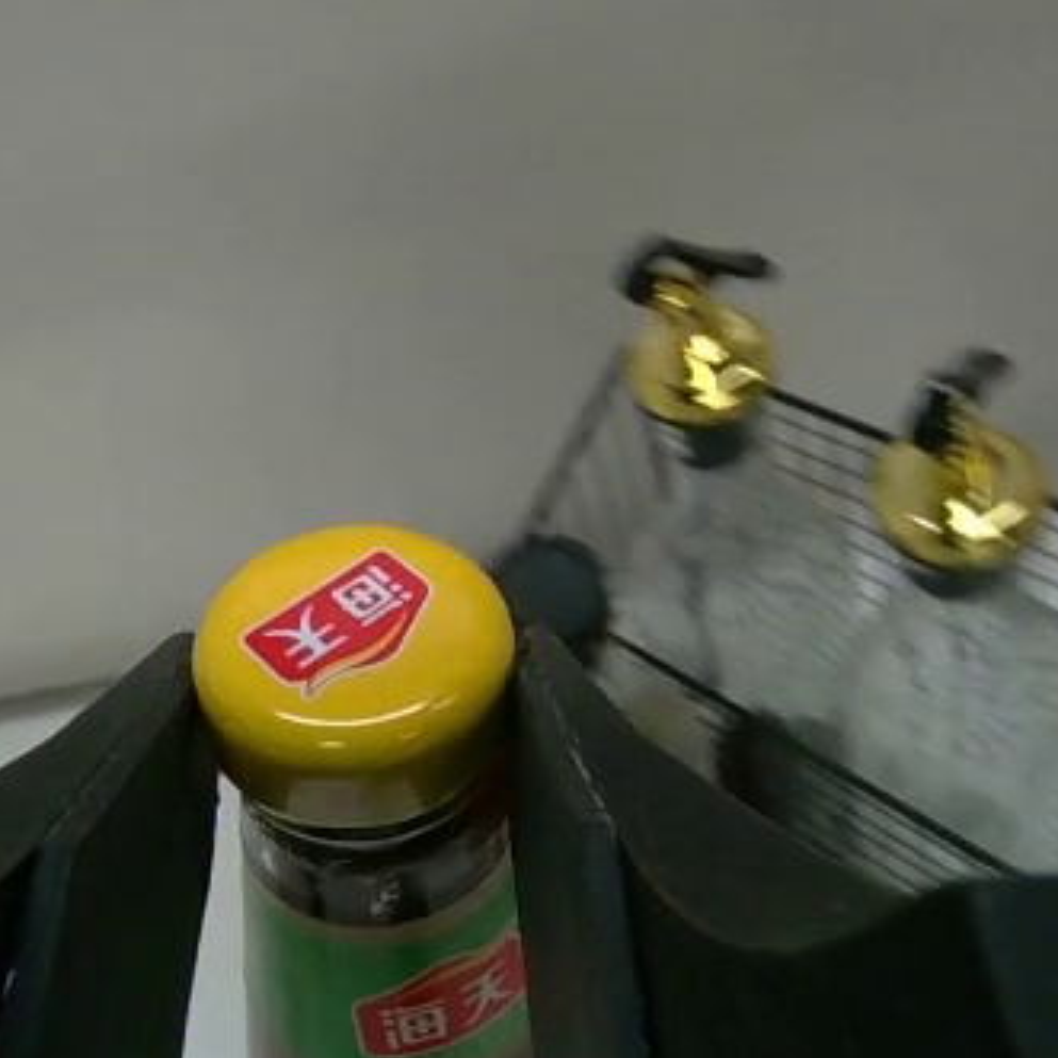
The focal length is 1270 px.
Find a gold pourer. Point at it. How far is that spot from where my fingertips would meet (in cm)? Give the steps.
Where the fingertips would meet: at (364, 655), depth ~ 14.9 cm
Gold pourer: at (960, 490), depth ~ 25.3 cm
Forward = object depth - fingertip depth = 25.3 - 14.9 = 10.4 cm
Right of the fingertips ~ 11.6 cm
Down from the fingertips ~ -1.9 cm
Total distance = sqrt(forward**2 + right**2 + down**2) = sqrt(10.4**2 + 11.6**2 + (-1.9)**2) = 15.7 cm
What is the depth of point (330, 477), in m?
0.64
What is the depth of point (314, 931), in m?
0.14
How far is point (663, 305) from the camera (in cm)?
29.0
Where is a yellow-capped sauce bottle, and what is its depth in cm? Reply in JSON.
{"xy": [356, 650], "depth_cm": 12.4}
